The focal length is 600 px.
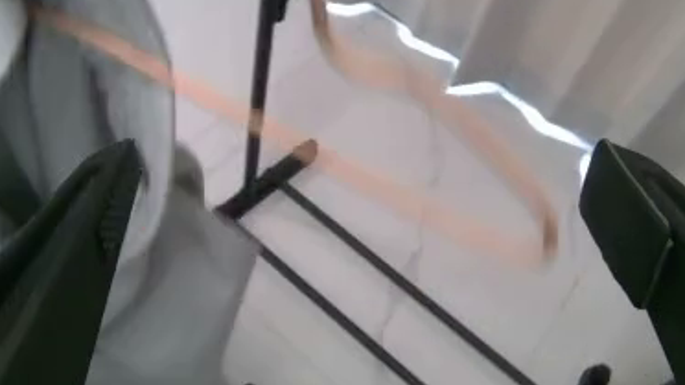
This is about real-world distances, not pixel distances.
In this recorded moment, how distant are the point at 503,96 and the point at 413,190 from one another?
16.89 inches

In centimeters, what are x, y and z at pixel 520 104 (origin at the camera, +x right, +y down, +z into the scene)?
(45.9, -23.0, 155.6)

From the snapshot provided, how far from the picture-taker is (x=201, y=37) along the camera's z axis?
1491 mm

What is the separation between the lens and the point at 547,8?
4.495ft

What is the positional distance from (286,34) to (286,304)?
775 millimetres

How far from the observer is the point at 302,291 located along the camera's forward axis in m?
1.123

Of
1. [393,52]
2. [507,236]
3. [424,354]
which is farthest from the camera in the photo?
[393,52]

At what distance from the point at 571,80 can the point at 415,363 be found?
783 mm

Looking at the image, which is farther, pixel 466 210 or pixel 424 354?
pixel 466 210

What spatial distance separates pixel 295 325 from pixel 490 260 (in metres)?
0.448

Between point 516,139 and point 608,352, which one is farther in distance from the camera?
point 516,139

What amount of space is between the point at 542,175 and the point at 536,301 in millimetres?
328

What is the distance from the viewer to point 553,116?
151.3 cm

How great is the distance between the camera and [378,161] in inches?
53.81

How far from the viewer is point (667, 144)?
133.1cm

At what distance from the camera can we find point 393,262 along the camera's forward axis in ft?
3.986

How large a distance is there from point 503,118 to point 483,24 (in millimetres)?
248

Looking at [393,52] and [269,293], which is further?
[393,52]

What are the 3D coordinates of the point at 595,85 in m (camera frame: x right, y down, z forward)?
(0.589, -0.250, 1.398)

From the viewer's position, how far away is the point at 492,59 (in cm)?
149.7

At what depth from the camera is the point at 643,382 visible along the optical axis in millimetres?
1164

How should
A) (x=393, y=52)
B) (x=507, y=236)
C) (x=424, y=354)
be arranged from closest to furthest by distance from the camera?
(x=424, y=354) < (x=507, y=236) < (x=393, y=52)

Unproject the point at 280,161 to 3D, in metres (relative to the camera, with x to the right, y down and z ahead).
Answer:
(-0.135, -0.067, 1.267)
